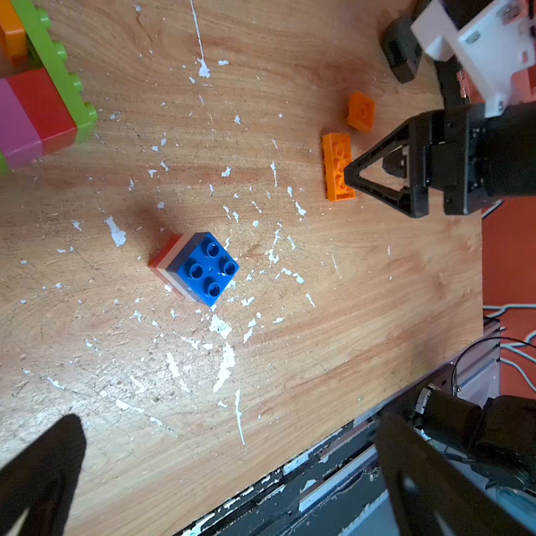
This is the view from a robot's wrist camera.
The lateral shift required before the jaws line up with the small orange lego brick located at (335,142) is 110 millimetres right.
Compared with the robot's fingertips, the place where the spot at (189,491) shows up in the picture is lower.
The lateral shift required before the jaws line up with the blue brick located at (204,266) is 15 millimetres left.
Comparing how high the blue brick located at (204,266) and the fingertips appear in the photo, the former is higher.
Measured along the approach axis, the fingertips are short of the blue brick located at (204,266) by 98 millimetres.
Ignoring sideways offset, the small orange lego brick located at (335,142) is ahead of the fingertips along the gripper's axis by 264 millimetres.
